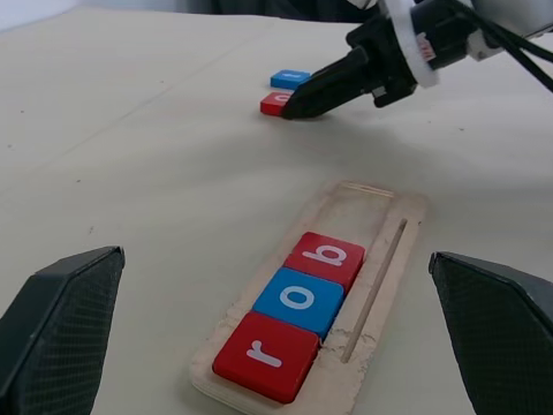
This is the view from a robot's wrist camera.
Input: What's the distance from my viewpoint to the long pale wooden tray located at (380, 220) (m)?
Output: Approximately 0.247 m
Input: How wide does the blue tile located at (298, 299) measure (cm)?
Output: Approximately 3.1 cm
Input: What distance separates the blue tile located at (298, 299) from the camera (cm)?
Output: Approximately 18.6 cm
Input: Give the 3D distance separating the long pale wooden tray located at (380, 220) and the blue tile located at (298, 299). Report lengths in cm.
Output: Approximately 8.6 cm
